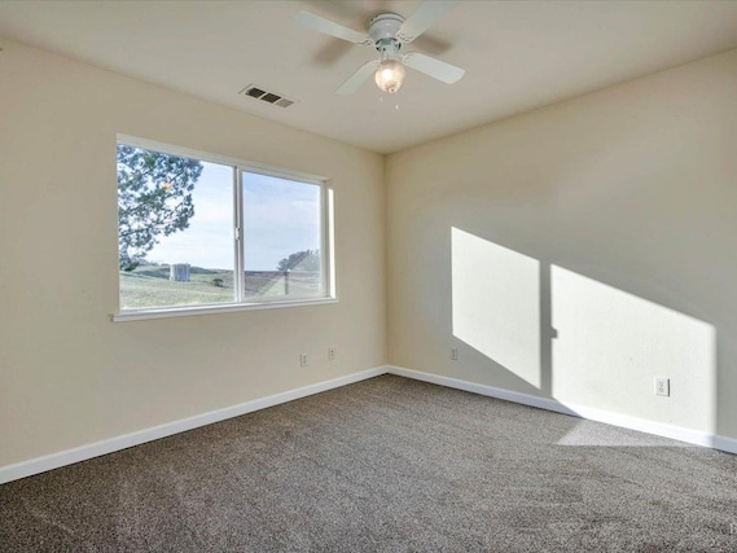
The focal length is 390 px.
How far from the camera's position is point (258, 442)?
270 centimetres

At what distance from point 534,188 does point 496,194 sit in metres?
0.34

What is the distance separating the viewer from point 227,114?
3.17 metres

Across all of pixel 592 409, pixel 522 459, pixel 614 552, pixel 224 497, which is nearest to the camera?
pixel 614 552

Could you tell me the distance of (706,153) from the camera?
8.17ft

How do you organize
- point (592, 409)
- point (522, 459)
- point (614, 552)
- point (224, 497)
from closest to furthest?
point (614, 552) < point (224, 497) < point (522, 459) < point (592, 409)

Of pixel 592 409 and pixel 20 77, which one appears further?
pixel 592 409

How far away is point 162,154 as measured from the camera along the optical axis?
9.62ft

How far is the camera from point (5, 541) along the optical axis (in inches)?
68.3

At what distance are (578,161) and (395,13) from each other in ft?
6.15

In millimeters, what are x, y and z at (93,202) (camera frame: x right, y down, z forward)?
(-1784, -480, 2541)

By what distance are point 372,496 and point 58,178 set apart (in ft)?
8.66

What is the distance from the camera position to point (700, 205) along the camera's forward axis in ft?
8.28

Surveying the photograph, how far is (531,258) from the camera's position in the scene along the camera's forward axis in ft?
10.9

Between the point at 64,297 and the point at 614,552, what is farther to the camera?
the point at 64,297

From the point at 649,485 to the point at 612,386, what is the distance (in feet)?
3.05

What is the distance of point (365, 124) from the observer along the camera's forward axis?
11.7ft

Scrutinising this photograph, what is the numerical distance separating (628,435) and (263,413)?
2748mm

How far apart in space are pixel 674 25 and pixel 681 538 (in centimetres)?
260

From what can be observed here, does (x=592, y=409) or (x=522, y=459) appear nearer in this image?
(x=522, y=459)

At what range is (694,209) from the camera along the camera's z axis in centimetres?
254

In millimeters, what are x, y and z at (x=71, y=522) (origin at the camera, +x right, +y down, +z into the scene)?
(-1407, 1168, 1856)

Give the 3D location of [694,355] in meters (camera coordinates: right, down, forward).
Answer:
(2.16, 0.52, 2.55)
